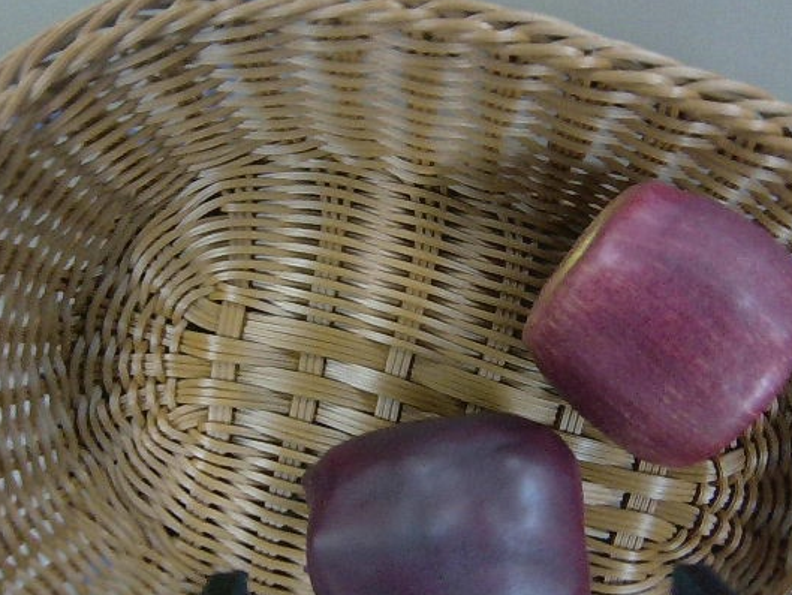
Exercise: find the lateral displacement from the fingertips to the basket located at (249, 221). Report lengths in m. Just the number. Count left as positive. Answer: 0.067
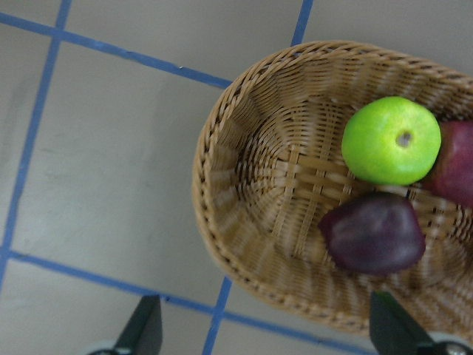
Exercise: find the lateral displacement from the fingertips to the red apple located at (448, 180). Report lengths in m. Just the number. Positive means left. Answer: -0.165
